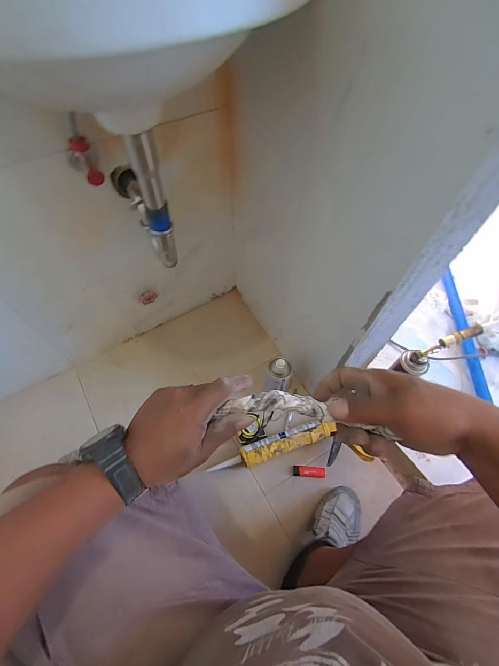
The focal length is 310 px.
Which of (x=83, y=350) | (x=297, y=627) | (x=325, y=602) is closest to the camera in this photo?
(x=297, y=627)

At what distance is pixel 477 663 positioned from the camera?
335 mm

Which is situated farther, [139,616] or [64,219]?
[64,219]

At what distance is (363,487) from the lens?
738 millimetres

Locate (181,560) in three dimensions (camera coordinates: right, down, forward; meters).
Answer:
(-0.082, 0.276, 0.374)

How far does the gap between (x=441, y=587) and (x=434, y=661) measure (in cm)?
7.1

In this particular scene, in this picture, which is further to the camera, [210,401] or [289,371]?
[289,371]

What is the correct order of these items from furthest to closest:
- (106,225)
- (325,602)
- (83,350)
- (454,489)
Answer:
(83,350), (106,225), (454,489), (325,602)

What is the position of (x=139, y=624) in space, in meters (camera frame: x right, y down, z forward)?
(-0.112, 0.295, 0.313)

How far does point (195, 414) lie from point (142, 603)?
221 mm

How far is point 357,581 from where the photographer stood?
0.426 m

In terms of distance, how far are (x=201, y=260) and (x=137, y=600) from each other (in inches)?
29.19

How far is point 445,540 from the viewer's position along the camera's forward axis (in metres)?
0.409

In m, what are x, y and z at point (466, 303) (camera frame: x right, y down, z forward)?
(0.717, -0.096, 1.017)

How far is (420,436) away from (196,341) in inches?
30.49

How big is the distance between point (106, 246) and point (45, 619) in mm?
666

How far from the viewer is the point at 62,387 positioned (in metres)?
0.912

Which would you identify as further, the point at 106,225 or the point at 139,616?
the point at 106,225

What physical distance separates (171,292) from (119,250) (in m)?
0.193

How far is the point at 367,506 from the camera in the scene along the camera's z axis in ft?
2.386

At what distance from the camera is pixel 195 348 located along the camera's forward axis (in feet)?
3.149

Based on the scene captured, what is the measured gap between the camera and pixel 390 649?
0.249 m

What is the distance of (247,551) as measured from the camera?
69.2 cm
